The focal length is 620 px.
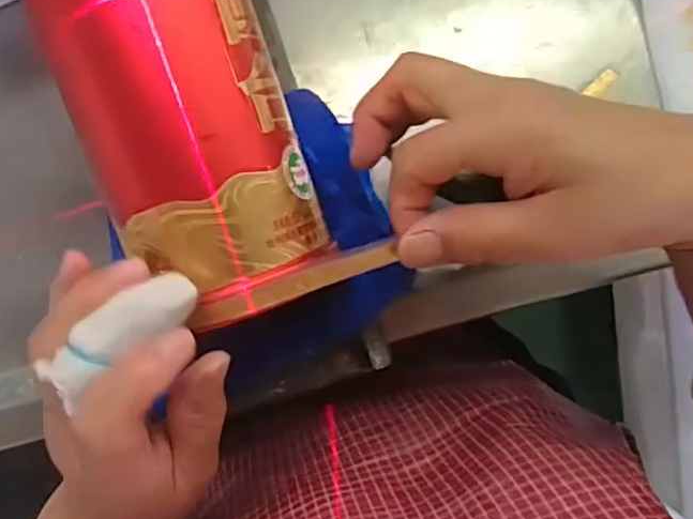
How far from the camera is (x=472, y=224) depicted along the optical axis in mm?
232

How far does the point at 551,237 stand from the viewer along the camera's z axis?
0.736ft

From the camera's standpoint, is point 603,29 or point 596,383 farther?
point 596,383

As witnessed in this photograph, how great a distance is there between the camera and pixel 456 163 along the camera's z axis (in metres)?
0.228

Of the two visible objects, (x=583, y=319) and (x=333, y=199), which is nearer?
(x=333, y=199)

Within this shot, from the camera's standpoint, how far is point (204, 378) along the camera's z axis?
0.751 feet

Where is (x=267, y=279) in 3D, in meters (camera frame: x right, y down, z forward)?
(-0.031, 0.008, 0.237)

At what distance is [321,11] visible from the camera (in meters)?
0.357

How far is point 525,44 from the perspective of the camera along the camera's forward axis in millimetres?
347

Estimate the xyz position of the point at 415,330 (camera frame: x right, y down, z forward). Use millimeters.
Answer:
(38, 41, 355)

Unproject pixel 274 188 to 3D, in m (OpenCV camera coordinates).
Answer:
(-0.029, -0.027, 0.241)

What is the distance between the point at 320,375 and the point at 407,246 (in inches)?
4.57

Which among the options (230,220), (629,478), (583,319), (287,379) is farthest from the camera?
(583,319)

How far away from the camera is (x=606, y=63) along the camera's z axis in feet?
1.144

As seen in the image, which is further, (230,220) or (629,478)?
(629,478)

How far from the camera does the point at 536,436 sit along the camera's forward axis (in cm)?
29.4

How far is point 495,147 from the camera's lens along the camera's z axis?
0.723ft

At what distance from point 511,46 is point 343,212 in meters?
0.138

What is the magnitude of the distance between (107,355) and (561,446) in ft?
0.666

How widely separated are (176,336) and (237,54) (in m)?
0.113

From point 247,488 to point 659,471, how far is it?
635 mm

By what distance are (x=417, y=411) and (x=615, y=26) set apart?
9.18 inches

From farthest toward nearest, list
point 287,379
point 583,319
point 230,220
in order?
1. point 583,319
2. point 287,379
3. point 230,220
